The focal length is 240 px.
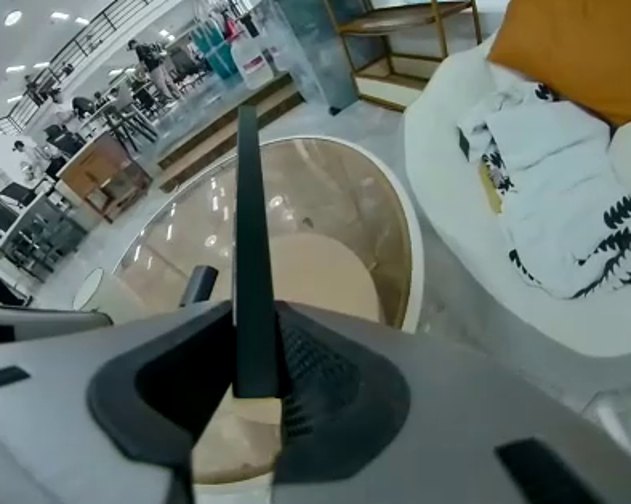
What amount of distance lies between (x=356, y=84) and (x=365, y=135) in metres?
0.388

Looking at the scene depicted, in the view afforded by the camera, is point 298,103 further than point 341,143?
Yes

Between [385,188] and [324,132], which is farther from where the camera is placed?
[324,132]

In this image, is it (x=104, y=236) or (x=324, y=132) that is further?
(x=104, y=236)

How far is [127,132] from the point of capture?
6.994 feet

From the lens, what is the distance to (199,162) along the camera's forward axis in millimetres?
1667

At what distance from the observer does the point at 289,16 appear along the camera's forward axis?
84.0 cm

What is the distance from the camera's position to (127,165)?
5.829 ft

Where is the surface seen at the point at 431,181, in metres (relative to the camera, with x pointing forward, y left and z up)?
(0.569, -0.290, 0.159)

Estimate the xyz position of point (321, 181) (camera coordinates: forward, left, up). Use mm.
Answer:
(498, -15, 146)

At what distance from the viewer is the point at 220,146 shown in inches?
64.78

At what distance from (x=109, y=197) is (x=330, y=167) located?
279.6 centimetres

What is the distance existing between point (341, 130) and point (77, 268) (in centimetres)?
268.6

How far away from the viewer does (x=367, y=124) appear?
114.4 cm

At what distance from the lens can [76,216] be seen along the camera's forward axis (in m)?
2.066

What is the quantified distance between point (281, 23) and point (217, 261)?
50.62 inches

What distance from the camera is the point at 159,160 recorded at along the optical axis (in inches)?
70.59

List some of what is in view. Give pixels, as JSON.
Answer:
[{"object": "orange cushion", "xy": [598, 26]}]
